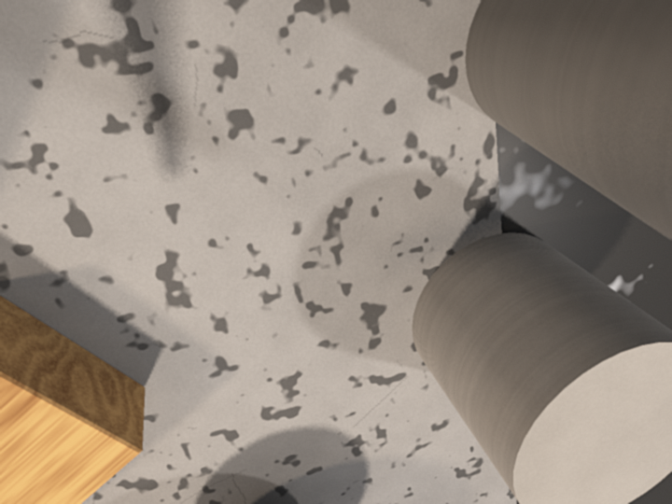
the cylinder at (x=550, y=371) depth estimate: 13.4 cm.
the surface at (x=542, y=234) depth estimate: 19.3 cm.
the surface at (x=325, y=77) depth estimate: 14.6 cm.
the surface at (x=639, y=413) depth estimate: 14.1 cm.
the surface at (x=314, y=56) depth estimate: 14.3 cm.
the surface at (x=44, y=244) depth estimate: 14.5 cm.
